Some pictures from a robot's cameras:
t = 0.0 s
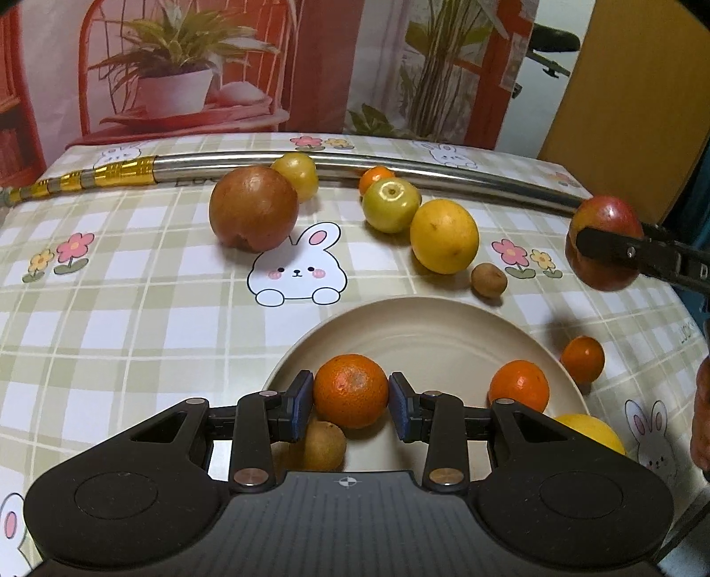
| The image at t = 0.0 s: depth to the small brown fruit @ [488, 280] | 23 cm |
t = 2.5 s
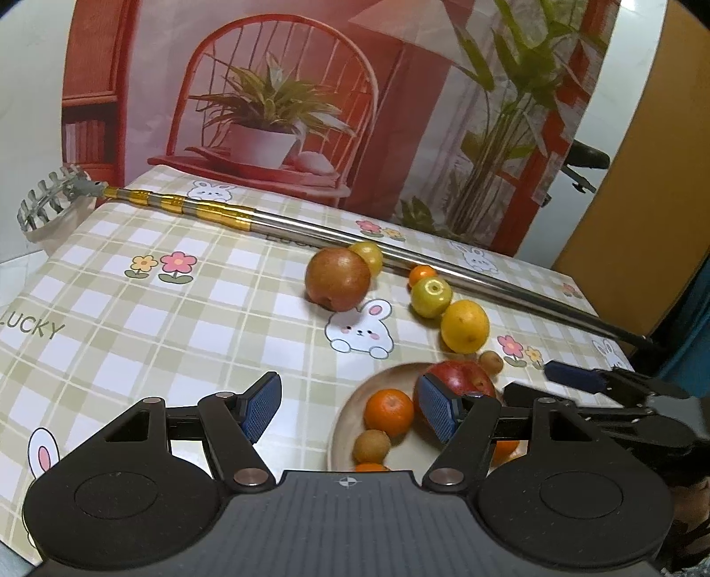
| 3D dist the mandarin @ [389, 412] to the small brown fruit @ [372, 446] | 3 cm |
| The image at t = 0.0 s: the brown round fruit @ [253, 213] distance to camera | 21 cm |
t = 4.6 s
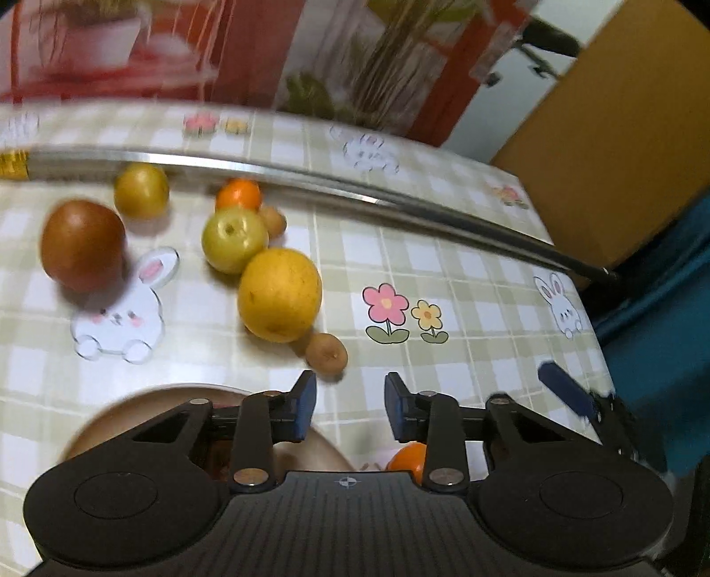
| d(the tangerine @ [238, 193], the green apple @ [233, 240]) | 5 cm |
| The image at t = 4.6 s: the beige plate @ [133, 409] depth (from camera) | 15 cm |
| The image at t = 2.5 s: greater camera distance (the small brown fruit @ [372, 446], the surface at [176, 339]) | the surface at [176, 339] |
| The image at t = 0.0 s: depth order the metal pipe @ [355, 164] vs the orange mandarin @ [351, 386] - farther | the metal pipe |
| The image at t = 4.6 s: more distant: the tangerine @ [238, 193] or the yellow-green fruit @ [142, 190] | the tangerine |
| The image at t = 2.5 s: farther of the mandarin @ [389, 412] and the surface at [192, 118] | the surface at [192, 118] |
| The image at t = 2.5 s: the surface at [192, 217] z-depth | 40 cm |
